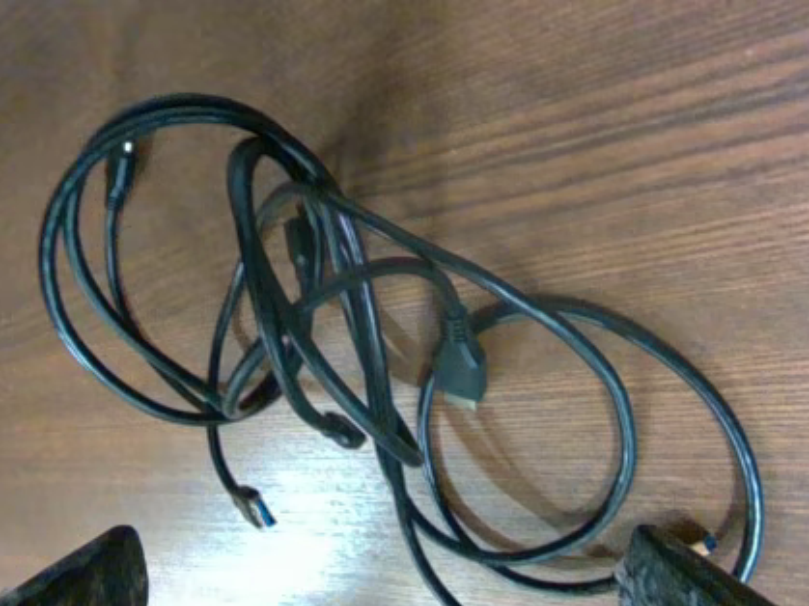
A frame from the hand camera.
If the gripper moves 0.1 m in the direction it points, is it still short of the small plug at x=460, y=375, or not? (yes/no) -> Yes
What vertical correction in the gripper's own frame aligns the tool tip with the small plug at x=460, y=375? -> Down 0.047 m
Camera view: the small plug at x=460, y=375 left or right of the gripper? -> Right
